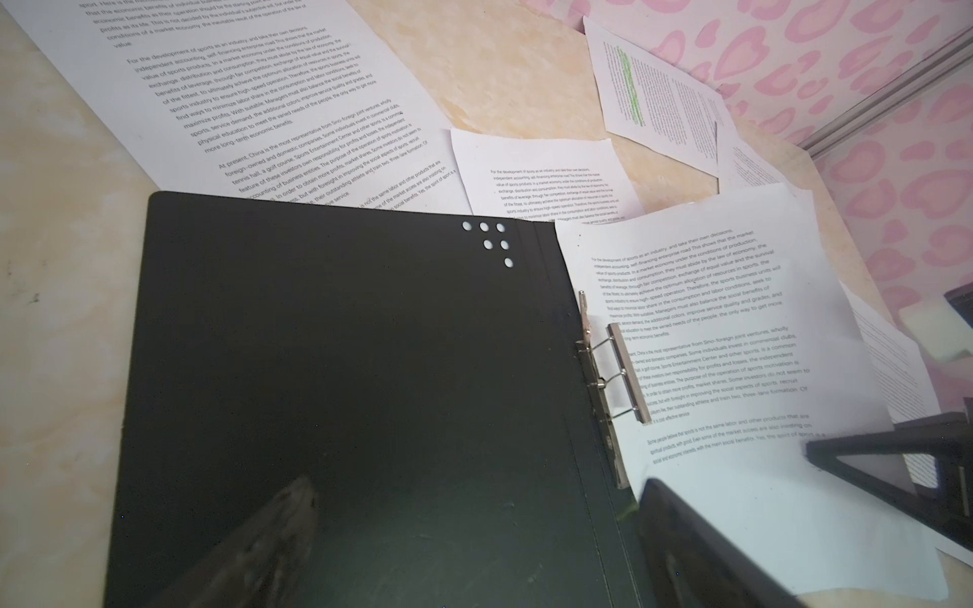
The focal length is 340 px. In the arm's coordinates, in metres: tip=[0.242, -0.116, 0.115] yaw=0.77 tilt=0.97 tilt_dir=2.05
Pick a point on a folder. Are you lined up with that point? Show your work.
Folder: pixel (366, 433)
Spot straight below the gripper: (394, 490)
Offset right in the picture: about -0.017 m
Offset up in the picture: about 0.027 m
Picture right, in the arm's axes = (cos(yaw), sin(yaw)) = (cos(0.77), sin(0.77)) = (0.718, 0.696)
Picture up, in the arm's axes = (-sin(yaw), cos(yaw)) = (-0.696, 0.718)
Move = offset right * picture right + offset up * picture up = -0.017 * (0.718, 0.696) + 0.027 * (-0.696, 0.718) = (-0.031, 0.008) m
Target = tip + move = (0.242, -0.116) + (-0.031, 0.008) = (0.211, -0.108) m
Distance to move = sqrt((-0.031)^2 + 0.008^2) = 0.032 m
Lined up (within 0.02 m)? 0.032 >= 0.02, so no
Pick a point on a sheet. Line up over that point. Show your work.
Sheet: pixel (545, 180)
Spot straight below the gripper: (394, 490)
Offset right in the picture: about 0.119 m
Offset up in the picture: about 0.243 m
Picture right, in the arm's axes = (cos(yaw), sin(yaw)) = (cos(0.77), sin(0.77)) = (0.718, 0.696)
Picture up, in the arm's axes = (-sin(yaw), cos(yaw)) = (-0.696, 0.718)
Move = offset right * picture right + offset up * picture up = 0.119 * (0.718, 0.696) + 0.243 * (-0.696, 0.718) = (-0.084, 0.257) m
Target = tip + move = (0.242, -0.116) + (-0.084, 0.257) = (0.158, 0.141) m
Distance to move = sqrt((-0.084)^2 + 0.257^2) = 0.270 m
Lined up to begin with (within 0.02 m)? 0.270 >= 0.02, so no
